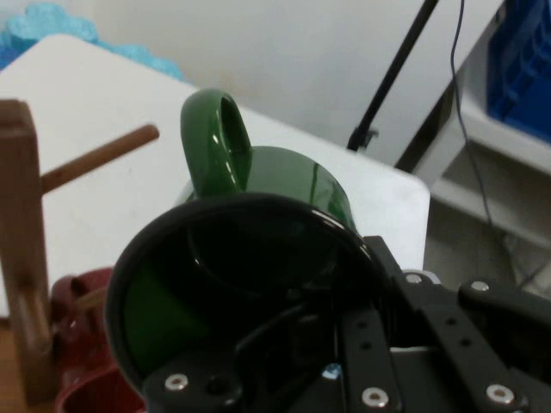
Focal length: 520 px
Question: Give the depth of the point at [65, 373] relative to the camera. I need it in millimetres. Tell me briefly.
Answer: 359 mm or so.

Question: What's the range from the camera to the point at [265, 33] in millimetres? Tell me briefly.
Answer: Maybe 1102 mm.

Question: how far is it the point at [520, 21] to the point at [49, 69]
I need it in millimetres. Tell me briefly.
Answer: Close to 1062 mm.

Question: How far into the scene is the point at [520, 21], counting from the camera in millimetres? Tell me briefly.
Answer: Roughly 1242 mm from the viewpoint.

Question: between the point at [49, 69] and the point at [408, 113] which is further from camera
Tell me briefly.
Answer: It's the point at [408, 113].

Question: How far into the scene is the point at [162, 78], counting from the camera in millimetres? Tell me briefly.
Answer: About 767 mm from the camera.

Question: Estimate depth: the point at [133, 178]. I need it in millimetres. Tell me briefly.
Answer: It's roughly 632 mm from the lens.

